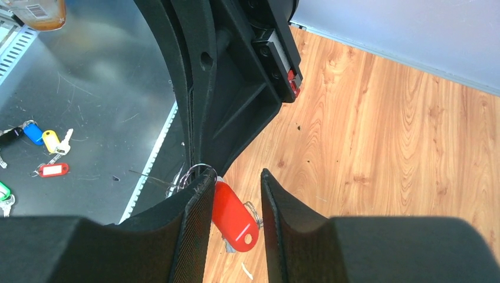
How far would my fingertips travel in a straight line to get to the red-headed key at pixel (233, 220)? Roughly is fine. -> From the fingertips, the distance to the red-headed key at pixel (233, 220) comes to 0.03 m.
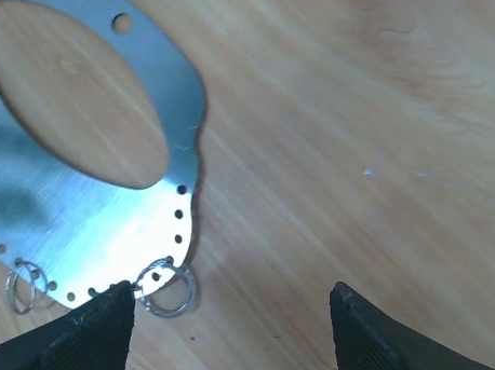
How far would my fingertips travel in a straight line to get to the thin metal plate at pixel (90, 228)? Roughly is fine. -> From the fingertips, the distance to the thin metal plate at pixel (90, 228) comes to 0.08 m.
